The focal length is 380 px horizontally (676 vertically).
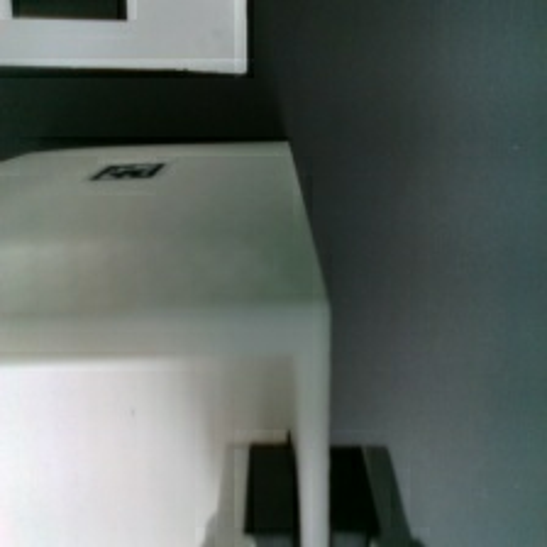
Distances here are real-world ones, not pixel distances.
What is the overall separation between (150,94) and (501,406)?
0.19 metres

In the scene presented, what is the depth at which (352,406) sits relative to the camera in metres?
0.19

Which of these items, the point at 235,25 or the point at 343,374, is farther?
the point at 343,374

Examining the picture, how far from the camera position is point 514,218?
180mm

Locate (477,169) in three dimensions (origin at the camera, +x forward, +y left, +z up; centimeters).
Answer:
(17.6, -9.1, 2.5)

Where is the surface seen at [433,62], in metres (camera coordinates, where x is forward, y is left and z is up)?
(0.169, -0.068, 0.051)

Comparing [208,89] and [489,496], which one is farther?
[489,496]

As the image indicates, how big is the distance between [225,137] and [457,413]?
0.14m

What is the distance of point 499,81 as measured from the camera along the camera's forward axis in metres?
0.17

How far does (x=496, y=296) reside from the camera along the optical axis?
0.19 metres

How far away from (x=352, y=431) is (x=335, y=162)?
7.8 centimetres

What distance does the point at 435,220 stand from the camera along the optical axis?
7.07 inches

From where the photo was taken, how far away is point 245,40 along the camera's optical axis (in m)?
0.17

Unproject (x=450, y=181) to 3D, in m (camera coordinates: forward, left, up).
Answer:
(0.177, -0.079, 0.022)

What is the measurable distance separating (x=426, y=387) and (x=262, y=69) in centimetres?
11.7

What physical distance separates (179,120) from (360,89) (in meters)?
0.08

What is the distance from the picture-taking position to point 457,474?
0.20m

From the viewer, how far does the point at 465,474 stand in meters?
0.20

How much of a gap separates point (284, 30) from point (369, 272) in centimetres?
7.3

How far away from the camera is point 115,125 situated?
0.558 feet
